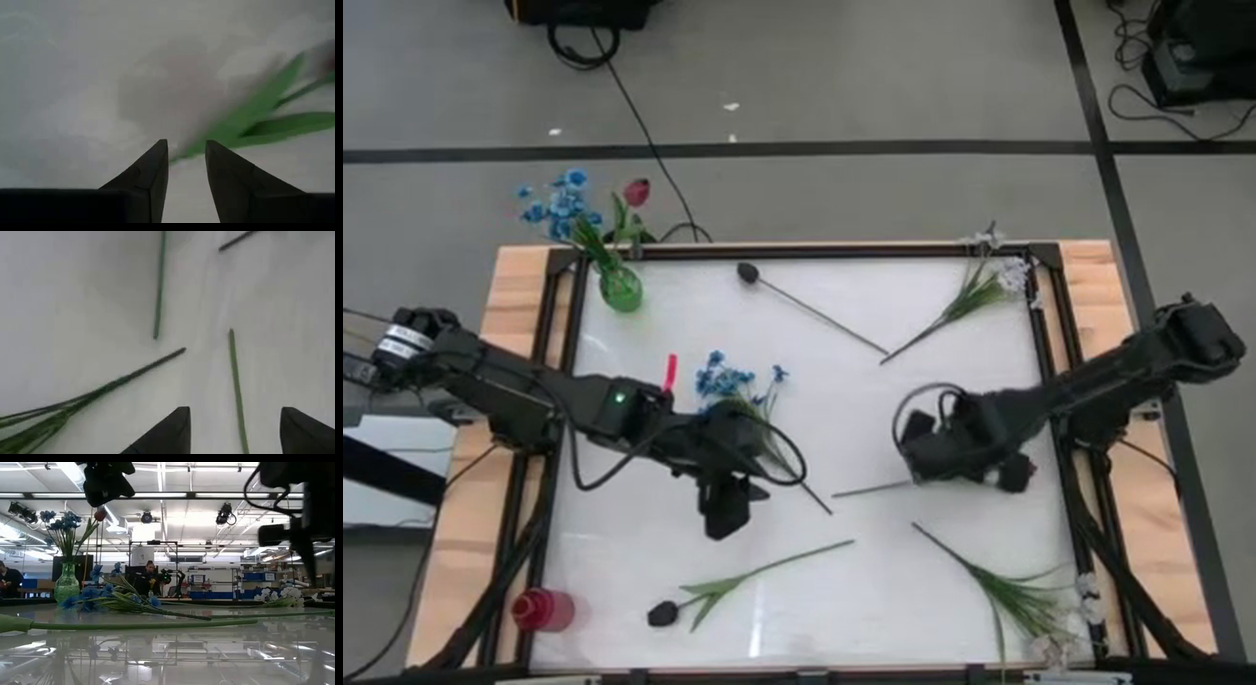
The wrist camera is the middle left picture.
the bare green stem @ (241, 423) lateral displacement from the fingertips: 21 mm to the right.
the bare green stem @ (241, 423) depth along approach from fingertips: 164 mm.
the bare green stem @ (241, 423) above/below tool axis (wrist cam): 95 mm down.
